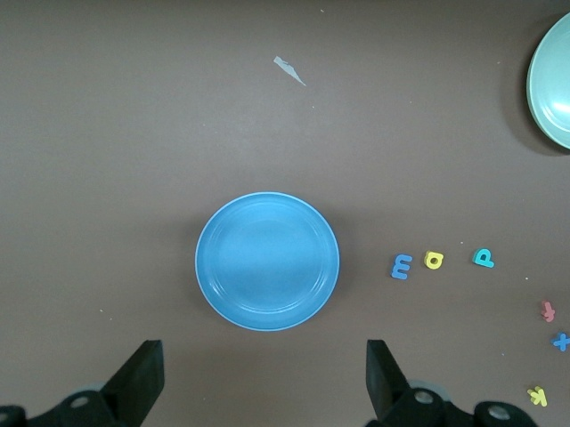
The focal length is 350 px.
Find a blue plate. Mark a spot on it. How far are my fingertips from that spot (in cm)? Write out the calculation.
Where the fingertips would meet: at (266, 347), depth ~ 16.4 cm
Blue plate: at (268, 261), depth ~ 49.3 cm
Forward = object depth - fingertip depth = 49.3 - 16.4 = 32.9 cm
Right of the fingertips ~ -1.7 cm
Down from the fingertips ~ 0.1 cm
Total distance = sqrt(forward**2 + right**2 + down**2) = sqrt(32.9**2 + (-1.7)**2 + 0.1**2) = 32.9 cm
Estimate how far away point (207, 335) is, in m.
0.511
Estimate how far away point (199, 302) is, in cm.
50.2
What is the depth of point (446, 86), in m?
0.478
